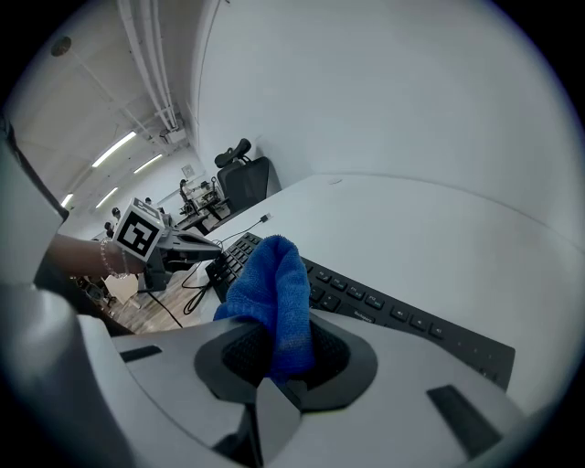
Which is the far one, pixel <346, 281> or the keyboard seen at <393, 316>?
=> Pixel <346, 281>.
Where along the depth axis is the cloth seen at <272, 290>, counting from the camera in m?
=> That's 0.098 metres.
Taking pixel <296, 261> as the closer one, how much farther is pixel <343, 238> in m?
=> By about 0.124 metres.
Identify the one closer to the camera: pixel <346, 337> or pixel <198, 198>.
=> The closer one is pixel <346, 337>.
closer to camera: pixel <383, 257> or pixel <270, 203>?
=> Looks like pixel <383, 257>.
